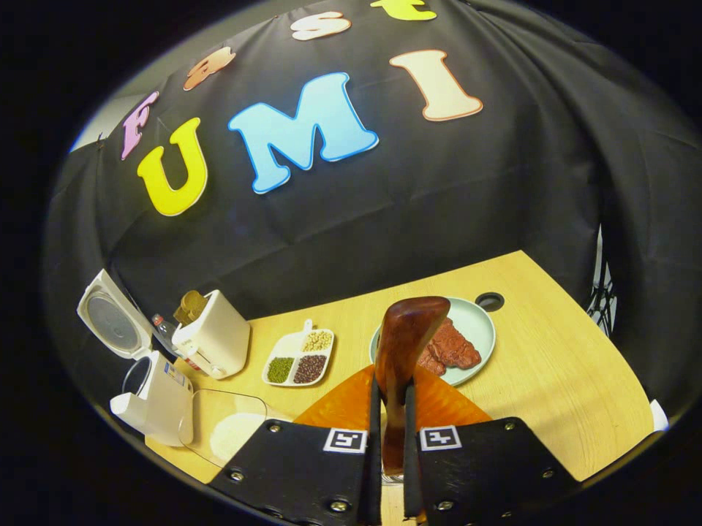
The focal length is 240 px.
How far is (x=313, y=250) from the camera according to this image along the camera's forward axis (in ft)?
1.946

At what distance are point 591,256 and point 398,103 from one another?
0.678m

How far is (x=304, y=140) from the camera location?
48.0 centimetres

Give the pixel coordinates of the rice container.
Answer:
(231,435)

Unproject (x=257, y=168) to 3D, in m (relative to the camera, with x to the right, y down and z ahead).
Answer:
(-0.244, -0.266, 0.513)

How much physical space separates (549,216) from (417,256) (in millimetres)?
375

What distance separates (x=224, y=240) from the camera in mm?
599

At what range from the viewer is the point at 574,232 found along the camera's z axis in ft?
1.262

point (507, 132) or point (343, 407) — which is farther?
point (507, 132)

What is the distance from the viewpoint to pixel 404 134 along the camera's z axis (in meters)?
0.444

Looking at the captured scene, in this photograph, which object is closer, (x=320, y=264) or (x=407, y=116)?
(x=407, y=116)

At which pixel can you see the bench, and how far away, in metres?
[564, 365], 0.178 metres

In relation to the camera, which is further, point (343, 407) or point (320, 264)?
point (320, 264)

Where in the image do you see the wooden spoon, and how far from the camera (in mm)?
(403, 351), 90 mm

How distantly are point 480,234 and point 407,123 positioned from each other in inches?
13.92

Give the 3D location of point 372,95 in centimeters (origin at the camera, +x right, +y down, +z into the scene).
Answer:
(2.6, -44.2, 40.9)

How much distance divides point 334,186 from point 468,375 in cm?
49.6

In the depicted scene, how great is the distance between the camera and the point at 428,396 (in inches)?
3.54

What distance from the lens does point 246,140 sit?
0.480m

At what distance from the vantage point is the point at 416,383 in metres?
0.104
